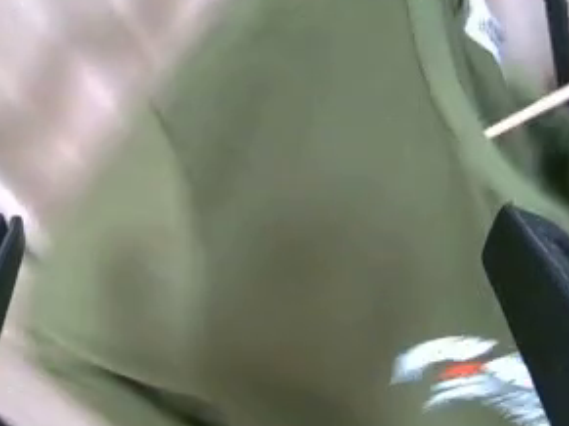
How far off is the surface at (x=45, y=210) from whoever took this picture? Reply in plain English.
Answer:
It's roughly 73.6cm from the lens.
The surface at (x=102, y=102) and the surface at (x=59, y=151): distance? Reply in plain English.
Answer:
They're about 9.3cm apart.
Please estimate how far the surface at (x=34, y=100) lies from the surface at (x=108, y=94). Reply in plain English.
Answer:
Close to 8.6cm.
